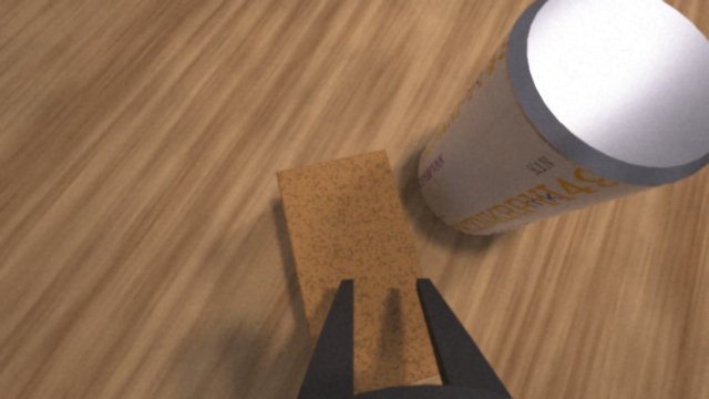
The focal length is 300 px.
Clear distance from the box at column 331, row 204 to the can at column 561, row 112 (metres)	0.026
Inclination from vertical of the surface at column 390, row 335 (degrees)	90
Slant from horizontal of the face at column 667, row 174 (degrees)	45
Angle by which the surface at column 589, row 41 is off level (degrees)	0
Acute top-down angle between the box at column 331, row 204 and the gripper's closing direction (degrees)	76
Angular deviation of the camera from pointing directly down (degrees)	16
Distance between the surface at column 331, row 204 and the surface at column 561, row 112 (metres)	0.094
